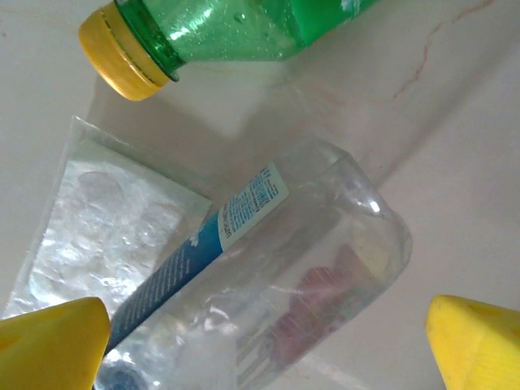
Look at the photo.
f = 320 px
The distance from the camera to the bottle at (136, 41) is 9.9 cm.
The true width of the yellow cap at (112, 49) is 1.7 cm.
